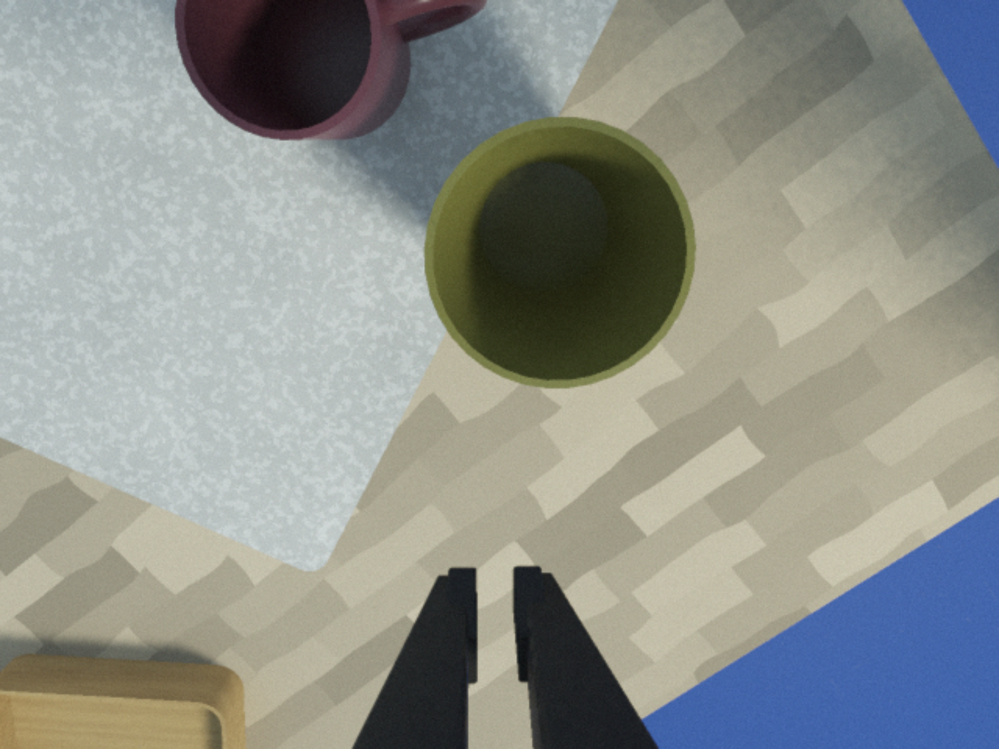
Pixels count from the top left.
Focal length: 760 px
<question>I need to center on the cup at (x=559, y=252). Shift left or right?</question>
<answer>right</answer>
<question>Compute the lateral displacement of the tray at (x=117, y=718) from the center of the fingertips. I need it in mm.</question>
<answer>207 millimeters to the left</answer>
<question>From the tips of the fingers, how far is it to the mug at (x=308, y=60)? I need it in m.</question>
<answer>0.253 meters</answer>
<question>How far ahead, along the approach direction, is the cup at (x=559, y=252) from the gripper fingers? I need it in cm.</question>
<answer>20.8 centimeters</answer>
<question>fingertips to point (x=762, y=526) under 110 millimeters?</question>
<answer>no</answer>
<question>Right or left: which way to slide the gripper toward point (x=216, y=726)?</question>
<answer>left</answer>
